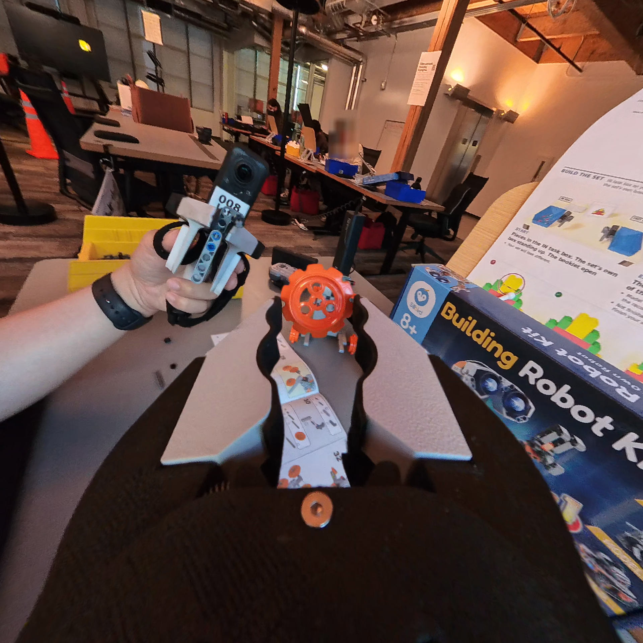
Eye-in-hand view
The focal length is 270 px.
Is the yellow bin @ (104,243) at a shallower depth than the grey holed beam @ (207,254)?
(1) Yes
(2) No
2

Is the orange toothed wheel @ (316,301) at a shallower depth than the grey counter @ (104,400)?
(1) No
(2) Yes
2

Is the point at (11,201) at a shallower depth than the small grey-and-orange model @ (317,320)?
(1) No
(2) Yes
1

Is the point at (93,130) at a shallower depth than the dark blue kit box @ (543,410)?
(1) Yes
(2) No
2

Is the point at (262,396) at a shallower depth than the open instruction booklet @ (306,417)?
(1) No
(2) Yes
2

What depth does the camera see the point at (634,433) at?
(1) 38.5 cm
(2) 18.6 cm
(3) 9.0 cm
2

